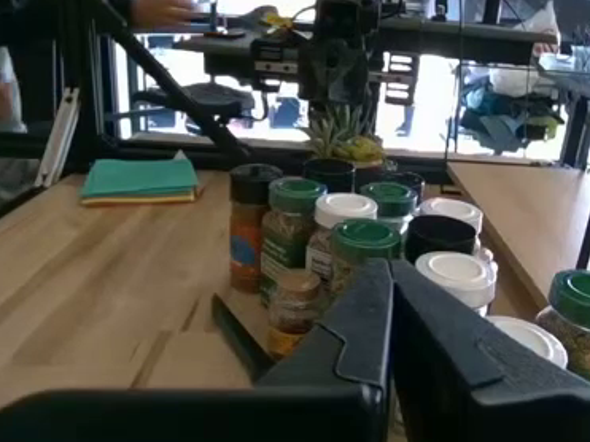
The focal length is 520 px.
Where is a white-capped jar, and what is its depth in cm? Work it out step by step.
Position in the image: (342, 207)
Endpoints: (306, 267), (356, 194)
Size in the image = √((356 - 306)² + (267 - 194)²) = 88 px
Physical size ≈ 6.3 cm
Distance = focal length · physical size / size in the image = 520 · 6.3 / 88 = 37.2 cm
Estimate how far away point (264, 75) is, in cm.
57.8
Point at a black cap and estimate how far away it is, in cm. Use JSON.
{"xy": [255, 175], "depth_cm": 42.1}
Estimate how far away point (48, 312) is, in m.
0.392
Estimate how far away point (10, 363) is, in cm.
33.8
